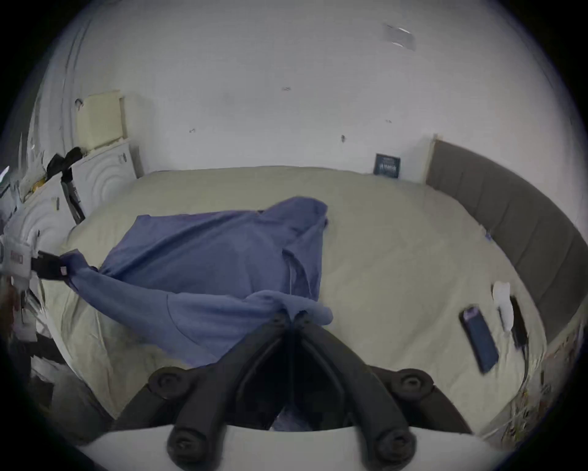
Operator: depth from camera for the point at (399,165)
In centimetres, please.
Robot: approx. 94.0 centimetres
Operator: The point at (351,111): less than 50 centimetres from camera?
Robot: no
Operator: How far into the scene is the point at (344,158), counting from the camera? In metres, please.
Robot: approx. 0.967 metres
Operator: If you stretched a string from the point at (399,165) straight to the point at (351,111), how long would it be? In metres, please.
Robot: approx. 0.459 metres
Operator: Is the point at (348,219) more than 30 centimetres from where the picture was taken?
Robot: yes
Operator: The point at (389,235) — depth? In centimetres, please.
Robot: approx. 41.6 centimetres
